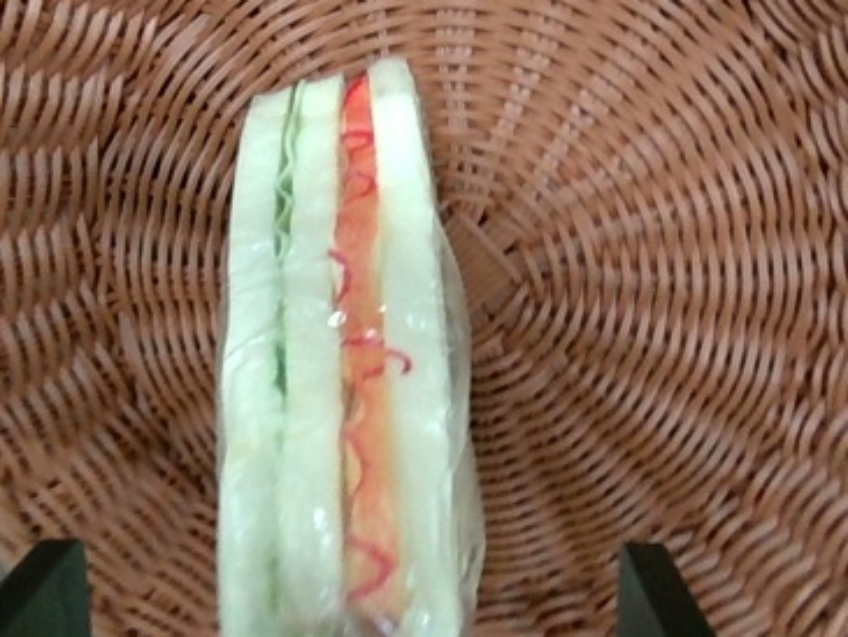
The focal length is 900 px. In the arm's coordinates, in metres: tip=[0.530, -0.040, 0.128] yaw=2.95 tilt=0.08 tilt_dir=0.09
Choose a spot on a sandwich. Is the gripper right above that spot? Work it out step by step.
Sandwich: pixel (340, 394)
Where the gripper would land: (366, 532)
Gap right in the picture ≈ -0.007 m
Gap up in the picture ≈ 0.023 m
Picture right, in the arm's axes = (cos(yaw), sin(yaw)) = (cos(2.95), sin(2.95)) = (-0.982, 0.190)
Picture up, in the arm's axes = (-sin(yaw), cos(yaw)) = (-0.190, -0.982)
Move = gap right × picture right + gap up × picture up = -0.007 × (-0.982, 0.190) + 0.023 × (-0.190, -0.982) = (0.003, -0.024) m
Goal = tip + move = (0.530, -0.040) + (0.003, -0.024) = (0.533, -0.064) m
Distance to move = √(0.003² + (-0.024)²) = 0.024 m
Lined up (within 0.02 m)? 0.024 ≥ 0.02, so no
